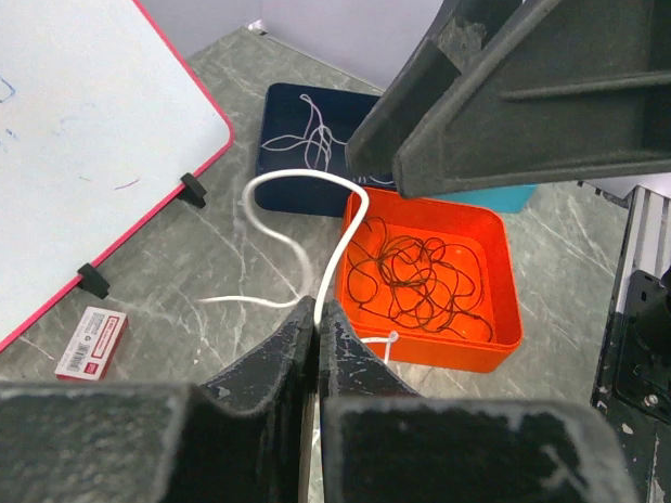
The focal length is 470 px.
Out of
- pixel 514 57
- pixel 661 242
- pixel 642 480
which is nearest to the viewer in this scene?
pixel 514 57

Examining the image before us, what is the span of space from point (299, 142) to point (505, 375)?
400mm

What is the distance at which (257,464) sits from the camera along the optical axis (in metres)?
0.050

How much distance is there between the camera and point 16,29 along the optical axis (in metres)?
0.438

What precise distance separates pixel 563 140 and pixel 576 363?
0.461m

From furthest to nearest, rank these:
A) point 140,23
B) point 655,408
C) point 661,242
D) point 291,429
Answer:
point 661,242, point 140,23, point 655,408, point 291,429

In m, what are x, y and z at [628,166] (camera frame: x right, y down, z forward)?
(0.078, -0.023, 0.123)

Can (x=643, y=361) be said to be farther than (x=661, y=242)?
No

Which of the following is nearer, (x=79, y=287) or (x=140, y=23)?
(x=79, y=287)

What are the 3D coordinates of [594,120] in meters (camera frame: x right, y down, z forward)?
(0.070, -0.036, 0.126)

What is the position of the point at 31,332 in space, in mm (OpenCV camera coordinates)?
(-284, 76, 437)

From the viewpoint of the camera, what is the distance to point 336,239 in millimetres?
564

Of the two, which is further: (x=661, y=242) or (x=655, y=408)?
(x=661, y=242)

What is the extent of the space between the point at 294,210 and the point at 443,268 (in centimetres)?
19.3

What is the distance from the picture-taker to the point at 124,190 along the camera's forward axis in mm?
489

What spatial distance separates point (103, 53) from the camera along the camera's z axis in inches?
19.25

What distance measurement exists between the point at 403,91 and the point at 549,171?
0.065 m

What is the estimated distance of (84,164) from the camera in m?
0.465

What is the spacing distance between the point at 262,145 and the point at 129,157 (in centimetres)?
17.5

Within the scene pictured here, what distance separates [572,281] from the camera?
583 mm

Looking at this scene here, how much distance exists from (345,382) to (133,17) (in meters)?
0.561

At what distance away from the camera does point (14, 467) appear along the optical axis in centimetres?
3.1

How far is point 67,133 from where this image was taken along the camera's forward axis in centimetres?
45.8
